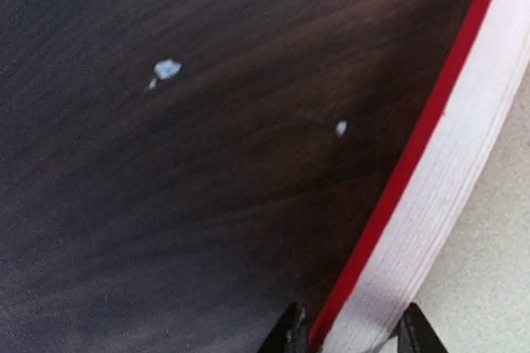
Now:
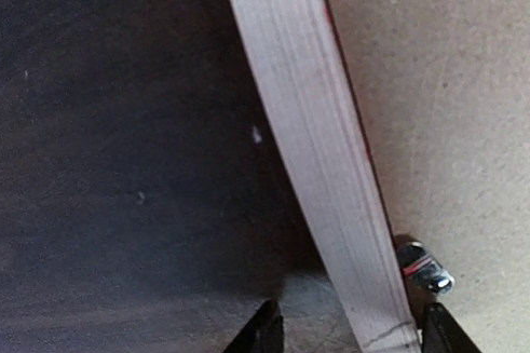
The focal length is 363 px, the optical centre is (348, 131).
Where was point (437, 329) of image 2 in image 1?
on the gripper
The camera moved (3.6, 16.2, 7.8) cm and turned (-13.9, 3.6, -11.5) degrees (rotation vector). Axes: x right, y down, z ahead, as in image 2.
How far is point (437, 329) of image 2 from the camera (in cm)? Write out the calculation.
Match in image 1: it moves with the camera, so can't triangulate
Depth by eye ≈ 7.7 cm
